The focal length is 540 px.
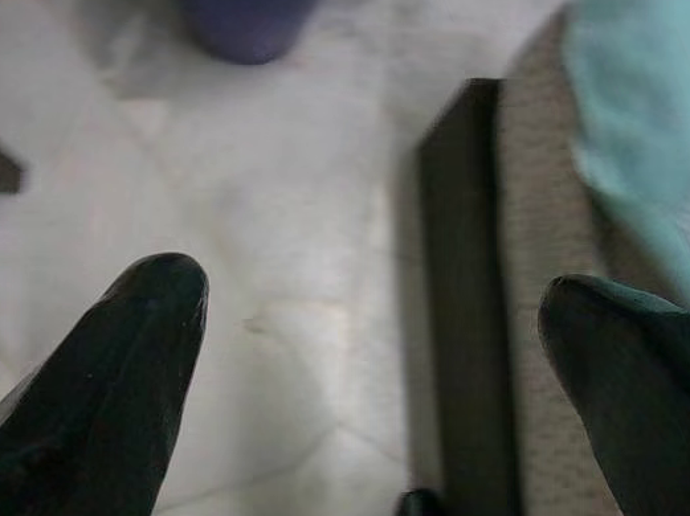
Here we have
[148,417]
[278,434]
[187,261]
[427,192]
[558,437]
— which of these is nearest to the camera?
[148,417]

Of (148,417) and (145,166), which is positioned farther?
(145,166)

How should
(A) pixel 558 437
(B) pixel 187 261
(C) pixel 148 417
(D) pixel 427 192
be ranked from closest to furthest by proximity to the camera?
(C) pixel 148 417 < (B) pixel 187 261 < (A) pixel 558 437 < (D) pixel 427 192

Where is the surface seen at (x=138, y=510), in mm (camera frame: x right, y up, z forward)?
(-28, -35, 73)

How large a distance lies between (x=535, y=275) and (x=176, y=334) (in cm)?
47.5

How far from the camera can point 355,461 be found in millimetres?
694

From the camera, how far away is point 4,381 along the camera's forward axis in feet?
2.064

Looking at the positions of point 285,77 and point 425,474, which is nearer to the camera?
point 425,474

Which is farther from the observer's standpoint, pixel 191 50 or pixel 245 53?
pixel 191 50

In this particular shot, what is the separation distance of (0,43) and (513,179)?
74.5 cm

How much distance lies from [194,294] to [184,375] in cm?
1.4

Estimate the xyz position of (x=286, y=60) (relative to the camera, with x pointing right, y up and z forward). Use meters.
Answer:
(-0.089, 0.301, 0.814)

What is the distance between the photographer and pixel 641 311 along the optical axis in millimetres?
78

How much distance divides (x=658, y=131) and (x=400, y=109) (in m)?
0.499

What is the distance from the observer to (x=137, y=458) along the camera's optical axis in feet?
0.230

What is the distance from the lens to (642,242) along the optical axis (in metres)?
0.367

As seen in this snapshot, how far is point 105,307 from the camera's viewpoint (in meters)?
0.076

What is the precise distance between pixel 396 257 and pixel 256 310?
21.1 cm

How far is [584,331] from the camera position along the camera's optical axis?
0.291ft

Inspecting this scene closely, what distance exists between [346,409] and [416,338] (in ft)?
0.445

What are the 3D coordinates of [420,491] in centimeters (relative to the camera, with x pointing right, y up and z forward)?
(9.7, -30.3, 69.6)

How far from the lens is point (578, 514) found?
441 millimetres

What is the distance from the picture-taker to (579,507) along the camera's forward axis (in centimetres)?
43.9
